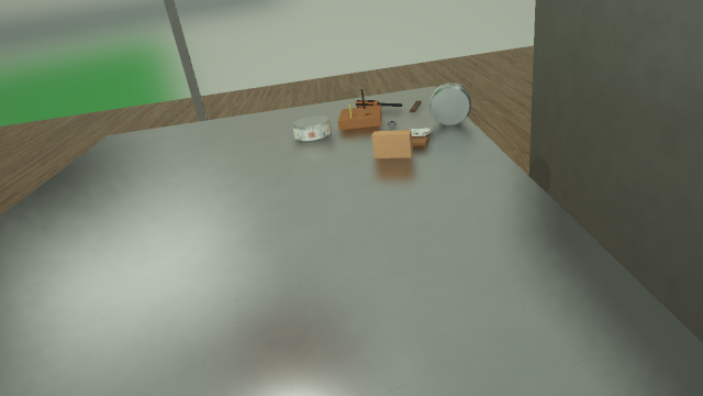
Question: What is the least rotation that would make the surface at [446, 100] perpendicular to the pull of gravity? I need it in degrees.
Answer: ~90 deg.

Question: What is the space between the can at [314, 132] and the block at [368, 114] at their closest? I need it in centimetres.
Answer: ~1.8 centimetres.

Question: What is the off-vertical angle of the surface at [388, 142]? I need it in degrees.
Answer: ~0 deg.

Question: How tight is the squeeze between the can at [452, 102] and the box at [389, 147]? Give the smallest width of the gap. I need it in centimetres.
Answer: ~14.6 centimetres.

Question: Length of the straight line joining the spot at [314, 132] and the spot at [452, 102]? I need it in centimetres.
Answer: ~29.4 centimetres.

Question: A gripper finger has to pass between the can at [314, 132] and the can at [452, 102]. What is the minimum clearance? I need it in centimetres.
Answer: ~21.8 centimetres.

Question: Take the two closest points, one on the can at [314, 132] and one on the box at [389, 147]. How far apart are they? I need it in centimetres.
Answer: ~17.1 centimetres.

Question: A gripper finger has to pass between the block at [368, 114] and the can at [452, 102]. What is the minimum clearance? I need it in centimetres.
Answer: ~11.4 centimetres.

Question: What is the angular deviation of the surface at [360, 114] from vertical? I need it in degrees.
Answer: ~87 deg.

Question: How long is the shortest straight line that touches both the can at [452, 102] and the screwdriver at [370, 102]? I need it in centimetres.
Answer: ~14.8 centimetres.

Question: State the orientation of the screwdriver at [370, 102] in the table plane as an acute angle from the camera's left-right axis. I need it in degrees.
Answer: ~33 deg.

